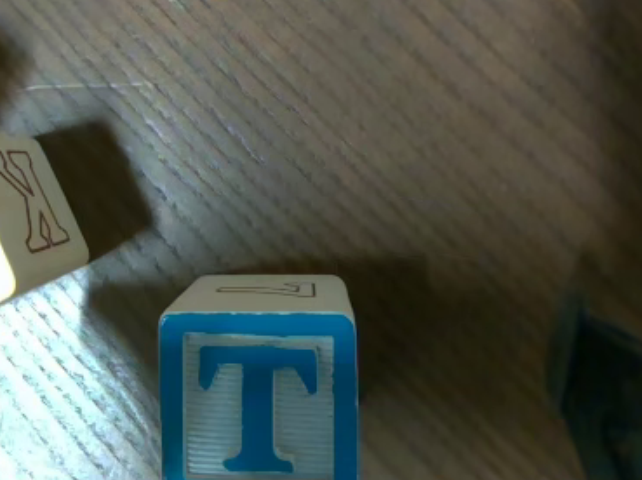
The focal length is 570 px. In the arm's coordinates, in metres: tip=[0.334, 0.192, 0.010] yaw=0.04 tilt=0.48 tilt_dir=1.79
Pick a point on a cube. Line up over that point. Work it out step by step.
Cube: pixel (258, 331)
Where the gripper would land: (249, 379)
Error right in the image ~ 0.001 m
Error up in the image ~ 0.011 m
Image right, in the arm's axes = (cos(yaw), sin(yaw)) = (cos(0.04), sin(0.04)) = (0.999, 0.040)
Image up, in the arm's axes = (-sin(yaw), cos(yaw)) = (-0.040, 0.999)
Move = error right * image right + error up * image up = 0.001 * (0.999, 0.040) + 0.011 * (-0.040, 0.999) = (0.001, 0.011) m
New position = tip + move = (0.334, 0.192) + (0.001, 0.011) = (0.335, 0.203) m
Distance to move = sqrt(0.001**2 + 0.011**2) = 0.011 m
Already lined up (within 0.02 m)? 0.011 < 0.02, so yes
